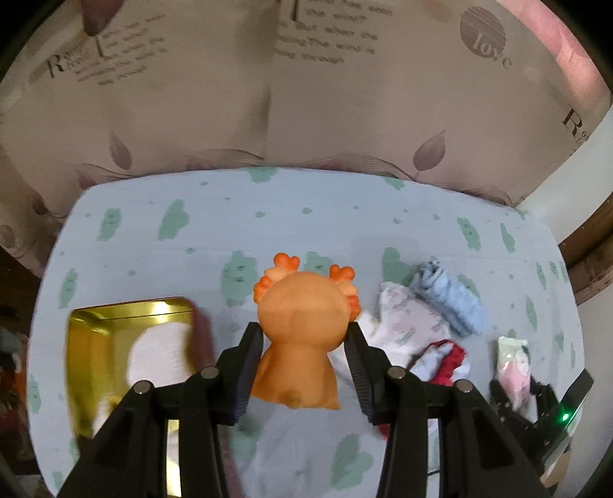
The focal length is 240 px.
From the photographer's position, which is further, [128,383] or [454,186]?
[454,186]

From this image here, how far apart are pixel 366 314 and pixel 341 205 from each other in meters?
0.16

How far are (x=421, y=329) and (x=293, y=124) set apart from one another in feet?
0.96

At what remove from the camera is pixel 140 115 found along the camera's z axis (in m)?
0.22

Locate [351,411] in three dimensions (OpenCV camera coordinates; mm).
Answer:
(50, 148, 199)

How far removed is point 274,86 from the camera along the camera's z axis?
21.3 centimetres

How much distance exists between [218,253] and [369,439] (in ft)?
0.88

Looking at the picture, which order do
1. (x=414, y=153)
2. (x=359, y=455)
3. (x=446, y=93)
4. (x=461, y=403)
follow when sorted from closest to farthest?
(x=461, y=403), (x=359, y=455), (x=446, y=93), (x=414, y=153)

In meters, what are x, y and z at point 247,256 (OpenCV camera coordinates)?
(-0.064, -0.009, 0.271)

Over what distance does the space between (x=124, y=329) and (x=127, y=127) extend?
281 millimetres

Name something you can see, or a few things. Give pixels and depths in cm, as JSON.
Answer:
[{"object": "gold tin", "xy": [115, 330], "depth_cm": 20.6}]

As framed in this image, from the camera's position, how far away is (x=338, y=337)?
4.34 inches

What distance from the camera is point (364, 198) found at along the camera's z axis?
0.33 meters

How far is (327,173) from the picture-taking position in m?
0.34

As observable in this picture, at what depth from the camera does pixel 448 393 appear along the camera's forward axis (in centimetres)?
6.4

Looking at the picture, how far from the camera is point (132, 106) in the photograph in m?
0.20

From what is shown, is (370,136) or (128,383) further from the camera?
(370,136)

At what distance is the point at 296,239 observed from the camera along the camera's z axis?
0.29m
